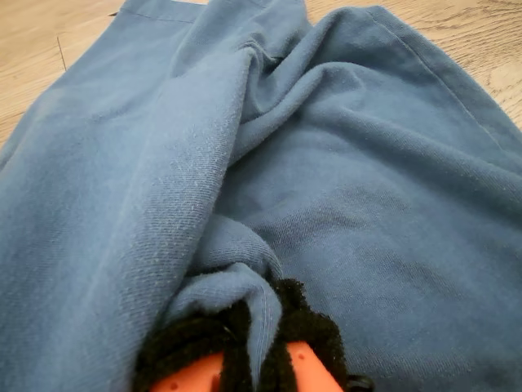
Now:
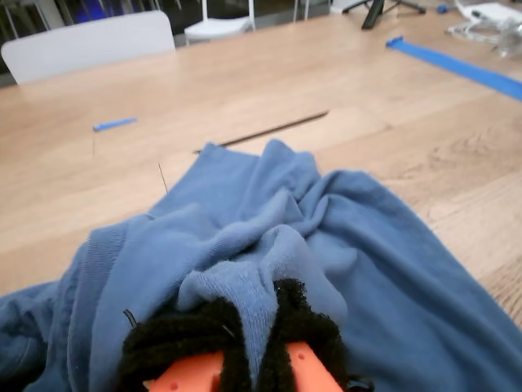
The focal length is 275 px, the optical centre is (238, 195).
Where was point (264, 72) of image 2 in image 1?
out of view
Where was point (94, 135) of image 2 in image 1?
out of view
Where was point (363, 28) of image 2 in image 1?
out of view
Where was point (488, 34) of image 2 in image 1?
out of view
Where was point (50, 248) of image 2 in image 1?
out of view
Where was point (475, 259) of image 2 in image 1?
out of view
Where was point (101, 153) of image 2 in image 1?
out of view
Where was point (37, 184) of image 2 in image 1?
out of view
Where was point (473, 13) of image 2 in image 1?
out of view
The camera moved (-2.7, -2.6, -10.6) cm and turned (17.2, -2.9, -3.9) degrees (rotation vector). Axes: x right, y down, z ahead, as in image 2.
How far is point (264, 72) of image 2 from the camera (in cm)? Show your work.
Match in image 1: out of view, so can't triangulate
Depth by eye ≈ 58.0 cm
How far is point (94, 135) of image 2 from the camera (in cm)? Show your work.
Match in image 1: out of view, so can't triangulate
Depth by eye ≈ 46.2 cm
